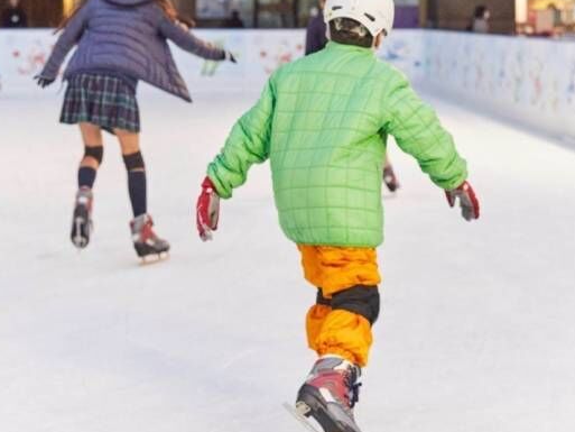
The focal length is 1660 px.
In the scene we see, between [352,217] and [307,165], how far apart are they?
16cm

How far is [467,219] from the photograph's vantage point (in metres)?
3.92

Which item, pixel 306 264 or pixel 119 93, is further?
pixel 119 93

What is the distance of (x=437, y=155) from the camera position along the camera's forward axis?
149 inches

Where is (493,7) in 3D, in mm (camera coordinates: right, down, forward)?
(3621, -3660, 29162)

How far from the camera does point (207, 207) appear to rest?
3924mm

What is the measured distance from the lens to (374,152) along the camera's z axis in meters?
3.84

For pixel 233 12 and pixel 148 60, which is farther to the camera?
pixel 233 12

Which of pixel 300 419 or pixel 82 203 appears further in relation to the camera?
pixel 82 203

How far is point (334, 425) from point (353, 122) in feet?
2.35

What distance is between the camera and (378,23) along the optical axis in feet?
12.6

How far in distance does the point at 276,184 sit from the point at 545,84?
35.3 feet

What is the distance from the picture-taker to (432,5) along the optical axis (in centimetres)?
2904

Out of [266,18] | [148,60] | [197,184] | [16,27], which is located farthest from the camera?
[266,18]

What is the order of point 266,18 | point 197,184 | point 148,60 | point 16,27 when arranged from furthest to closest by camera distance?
point 266,18 > point 16,27 > point 197,184 > point 148,60

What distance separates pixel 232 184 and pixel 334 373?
58cm

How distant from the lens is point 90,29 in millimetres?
7033

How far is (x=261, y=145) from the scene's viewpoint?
3.92 m

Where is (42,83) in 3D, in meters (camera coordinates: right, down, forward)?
(-1.06, -0.57, 7.19)

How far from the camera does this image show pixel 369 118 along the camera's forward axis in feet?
12.4

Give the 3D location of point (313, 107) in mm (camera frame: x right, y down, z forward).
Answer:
(60, -251, 3836)

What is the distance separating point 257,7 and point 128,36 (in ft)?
70.2

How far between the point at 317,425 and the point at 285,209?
0.66 m
